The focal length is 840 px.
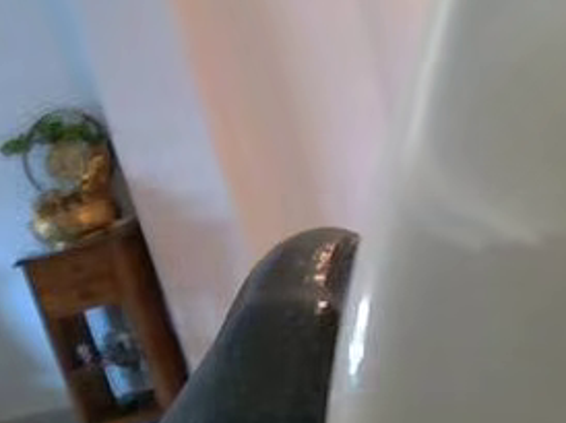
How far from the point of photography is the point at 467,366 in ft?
0.200

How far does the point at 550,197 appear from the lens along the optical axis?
2.25 inches

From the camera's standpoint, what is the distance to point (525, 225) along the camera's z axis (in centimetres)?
5.8

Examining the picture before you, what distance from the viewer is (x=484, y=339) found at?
0.198ft

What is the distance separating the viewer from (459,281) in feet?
0.200

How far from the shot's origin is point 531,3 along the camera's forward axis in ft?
0.189

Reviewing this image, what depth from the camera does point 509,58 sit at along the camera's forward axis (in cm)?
5.9

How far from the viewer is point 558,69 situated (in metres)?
0.057

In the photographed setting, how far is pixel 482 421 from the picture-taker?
0.061 meters
